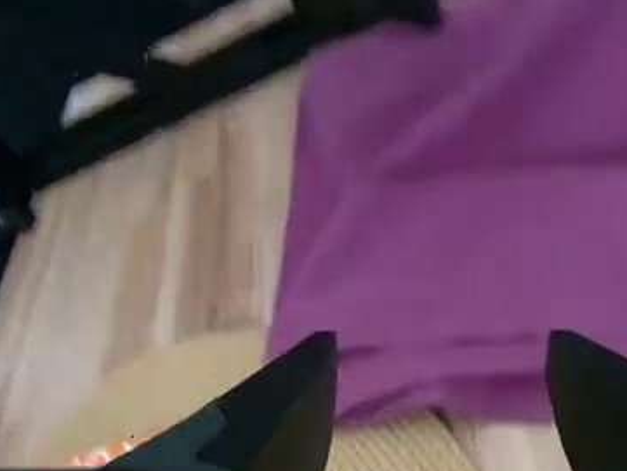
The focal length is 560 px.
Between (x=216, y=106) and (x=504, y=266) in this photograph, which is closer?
(x=504, y=266)

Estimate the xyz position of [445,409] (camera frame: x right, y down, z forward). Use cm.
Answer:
(6.4, 8.4, 26.4)

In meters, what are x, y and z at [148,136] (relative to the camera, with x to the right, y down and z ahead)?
(-0.160, -0.097, 0.581)

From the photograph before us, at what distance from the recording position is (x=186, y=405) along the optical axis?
34.7 centimetres

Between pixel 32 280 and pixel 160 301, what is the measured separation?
0.553ft

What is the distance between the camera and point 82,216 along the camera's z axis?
0.55 meters

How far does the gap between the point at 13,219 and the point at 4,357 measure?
6.80 inches

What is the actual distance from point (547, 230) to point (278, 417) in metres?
0.26

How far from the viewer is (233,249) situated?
416mm

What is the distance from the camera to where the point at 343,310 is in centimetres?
32.4

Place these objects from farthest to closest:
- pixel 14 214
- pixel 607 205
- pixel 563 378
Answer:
pixel 14 214
pixel 607 205
pixel 563 378

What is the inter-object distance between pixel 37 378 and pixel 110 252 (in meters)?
0.11

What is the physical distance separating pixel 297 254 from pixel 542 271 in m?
0.16

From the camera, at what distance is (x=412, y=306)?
0.30 metres

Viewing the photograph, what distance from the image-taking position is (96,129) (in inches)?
23.93

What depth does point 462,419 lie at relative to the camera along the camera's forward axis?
0.26 metres

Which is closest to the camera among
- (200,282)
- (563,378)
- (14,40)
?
(563,378)

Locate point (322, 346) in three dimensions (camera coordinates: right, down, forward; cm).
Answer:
(0.2, 1.9, 9.6)

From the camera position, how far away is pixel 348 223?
35.4 cm

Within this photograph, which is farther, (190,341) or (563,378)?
(190,341)

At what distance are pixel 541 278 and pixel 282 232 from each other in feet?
0.62

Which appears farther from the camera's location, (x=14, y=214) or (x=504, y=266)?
(x=14, y=214)

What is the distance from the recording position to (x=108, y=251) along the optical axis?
0.49 m
